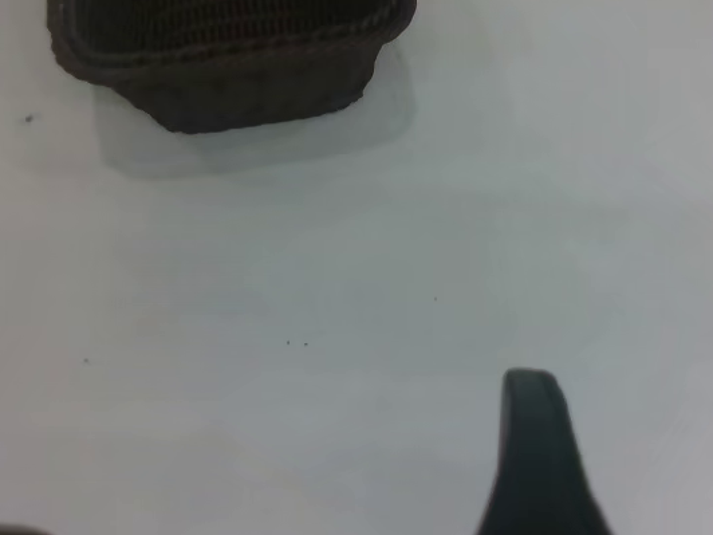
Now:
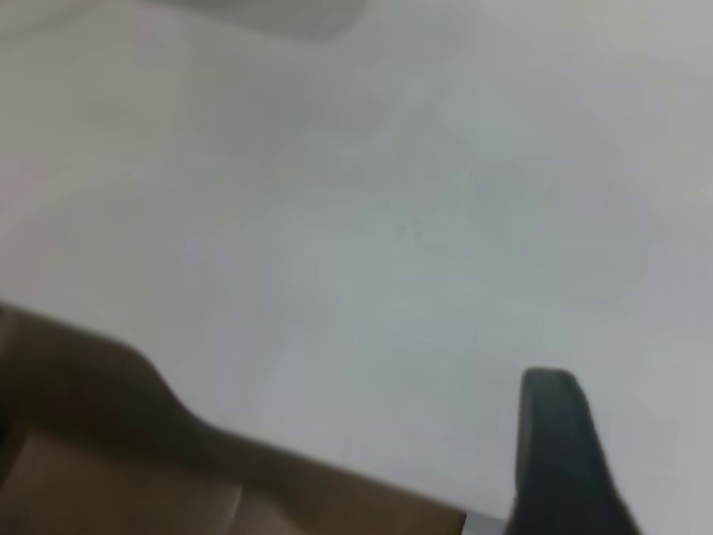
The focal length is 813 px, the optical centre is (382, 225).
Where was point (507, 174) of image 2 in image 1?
[373, 271]
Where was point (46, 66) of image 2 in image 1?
out of view
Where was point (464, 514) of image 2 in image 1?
out of view
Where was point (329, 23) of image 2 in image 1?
[178, 170]
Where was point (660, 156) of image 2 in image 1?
[506, 225]
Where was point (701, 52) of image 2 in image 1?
[520, 128]
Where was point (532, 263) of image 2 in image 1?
[415, 348]
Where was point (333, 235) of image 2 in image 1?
[219, 366]
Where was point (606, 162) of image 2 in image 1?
[460, 241]
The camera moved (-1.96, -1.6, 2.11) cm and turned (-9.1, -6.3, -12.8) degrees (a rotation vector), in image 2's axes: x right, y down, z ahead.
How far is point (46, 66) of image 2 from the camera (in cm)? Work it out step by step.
Same point in image 1: out of view, so can't triangulate
Depth ≈ 46.1 cm
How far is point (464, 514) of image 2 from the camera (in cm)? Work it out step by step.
Same point in image 1: out of view, so can't triangulate
Depth ≈ 39.2 cm
